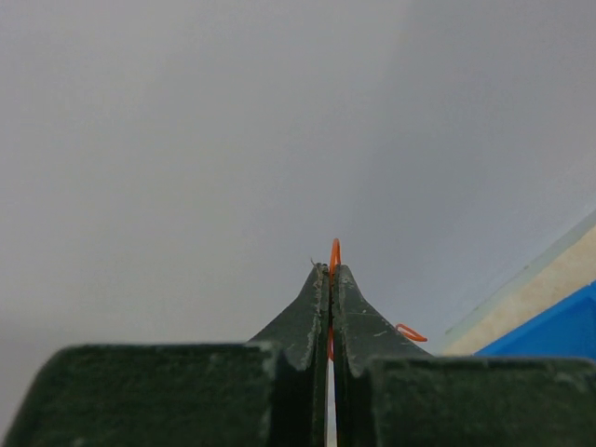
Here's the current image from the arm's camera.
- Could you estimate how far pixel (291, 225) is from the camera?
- About 0.465 meters.
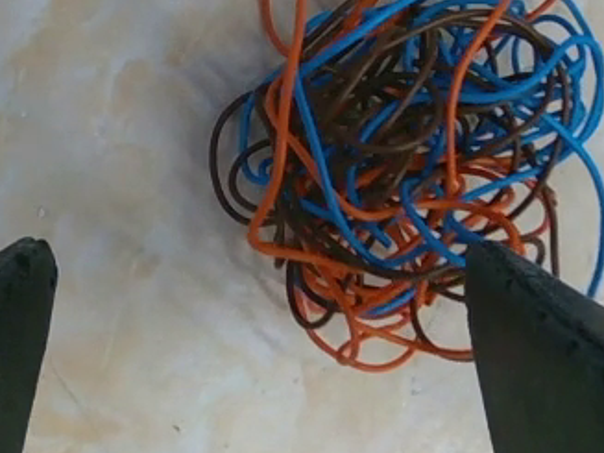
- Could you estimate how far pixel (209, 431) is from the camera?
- About 0.218 meters.
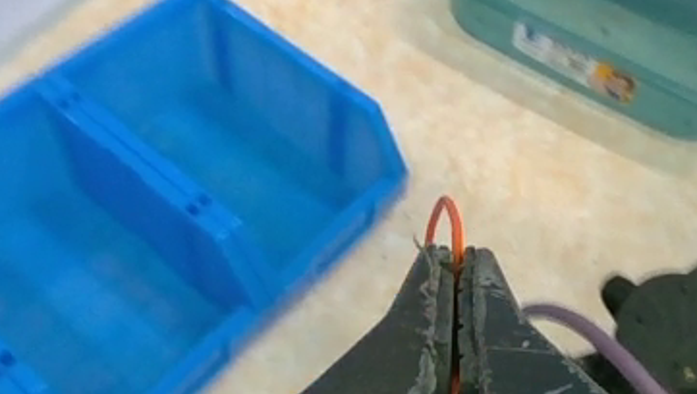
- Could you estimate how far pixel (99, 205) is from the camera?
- About 0.710 meters.
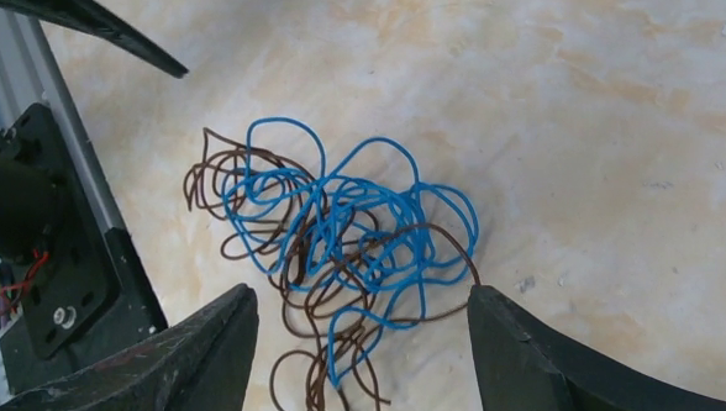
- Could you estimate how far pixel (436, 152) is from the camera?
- About 0.253 meters.
